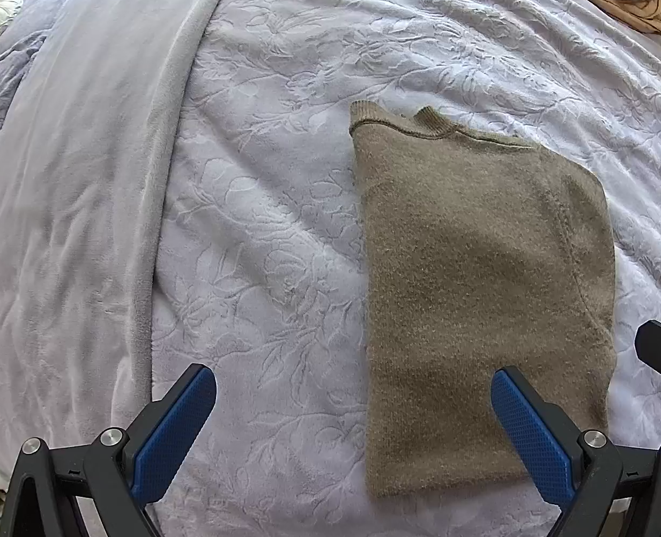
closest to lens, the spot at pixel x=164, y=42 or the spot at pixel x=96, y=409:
spot at pixel x=96, y=409
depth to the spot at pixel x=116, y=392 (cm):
24.1
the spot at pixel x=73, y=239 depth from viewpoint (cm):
27.2
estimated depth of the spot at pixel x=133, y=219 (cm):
27.2
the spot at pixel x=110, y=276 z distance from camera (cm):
26.3
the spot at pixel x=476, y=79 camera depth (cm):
26.8
